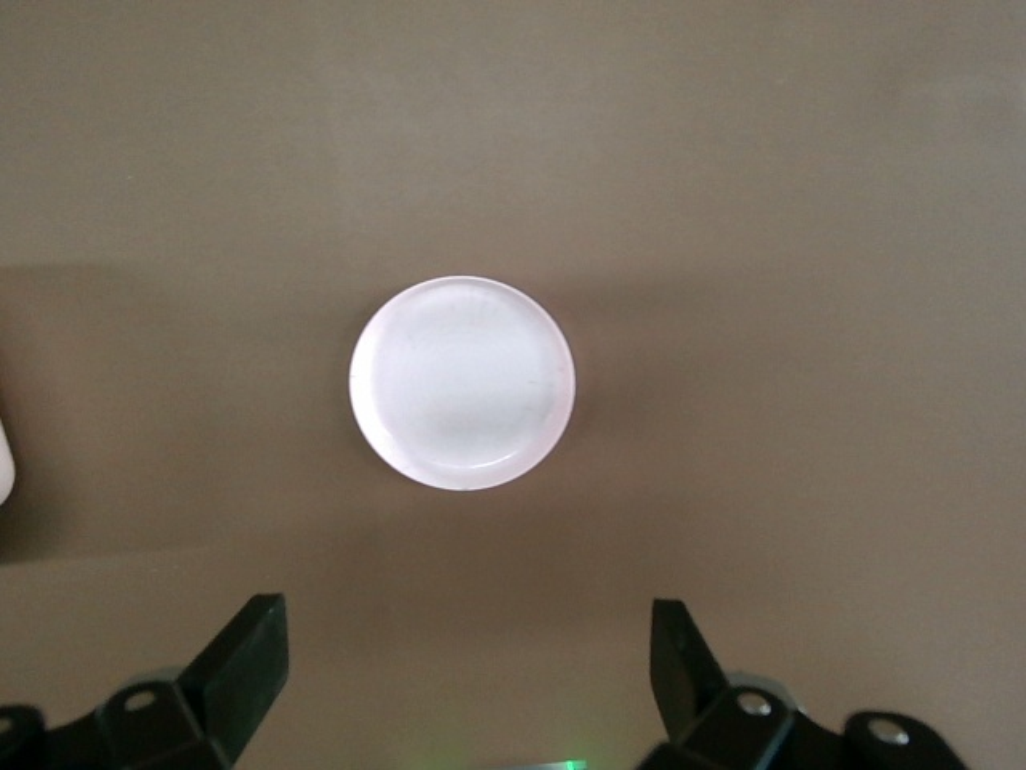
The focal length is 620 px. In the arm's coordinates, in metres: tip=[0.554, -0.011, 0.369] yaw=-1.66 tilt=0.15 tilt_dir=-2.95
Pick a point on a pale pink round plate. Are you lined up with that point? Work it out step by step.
Pale pink round plate: at (462, 382)
Spot straight below the gripper: (481, 347)
Offset right in the picture ≈ -0.016 m
Offset up in the picture ≈ -0.030 m
Picture right, in the arm's axes = (cos(yaw), sin(yaw)) = (cos(-1.66), sin(-1.66)) = (-0.089, -0.996)
Picture up, in the arm's axes = (-sin(yaw), cos(yaw)) = (0.996, -0.089)
Move = offset right · picture right + offset up · picture up = -0.016 · (-0.089, -0.996) + (-0.030) · (0.996, -0.089) = (-0.028, 0.019) m
Target = tip + move = (0.554, -0.011) + (-0.028, 0.019) = (0.526, 0.008) m
Length of the move = √((-0.028)² + 0.019²) = 0.034 m
Lined up (within 0.02 m)? 0.034 ≥ 0.02, so no
